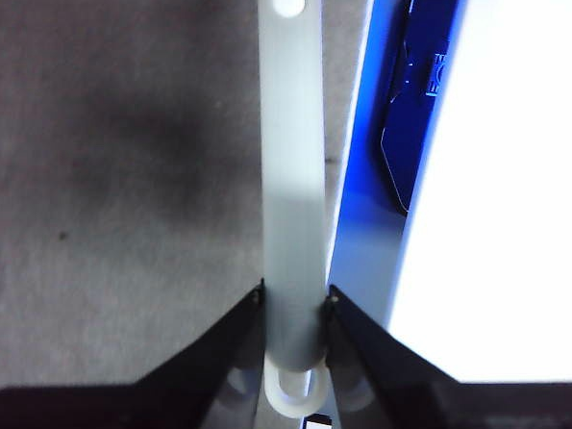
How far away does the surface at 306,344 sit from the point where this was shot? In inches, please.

4.7 inches

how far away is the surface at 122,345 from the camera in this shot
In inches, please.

10.5 inches

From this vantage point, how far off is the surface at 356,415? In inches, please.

3.8 inches

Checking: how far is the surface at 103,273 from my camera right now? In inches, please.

10.2 inches

